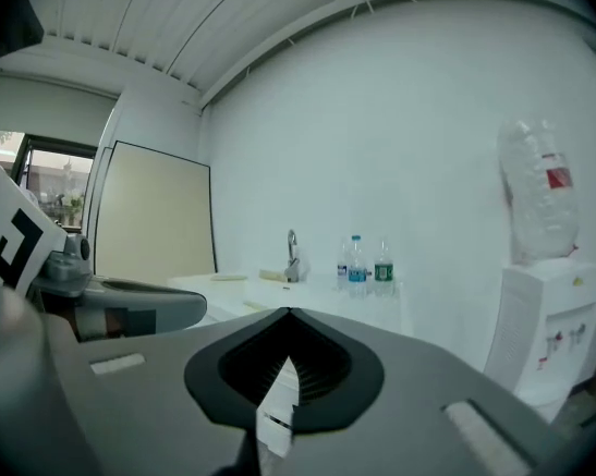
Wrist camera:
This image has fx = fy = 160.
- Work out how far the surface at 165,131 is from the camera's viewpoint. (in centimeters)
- The depth is 127.1cm.
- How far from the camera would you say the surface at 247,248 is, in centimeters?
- Somewhere near 110.5cm.
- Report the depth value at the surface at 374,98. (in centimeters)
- Close to 63.6cm.
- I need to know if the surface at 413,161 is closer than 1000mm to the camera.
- Yes.
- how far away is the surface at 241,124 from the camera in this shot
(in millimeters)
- I'd estimate 1217mm.
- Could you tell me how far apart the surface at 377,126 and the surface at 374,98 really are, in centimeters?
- I get 18.3cm.
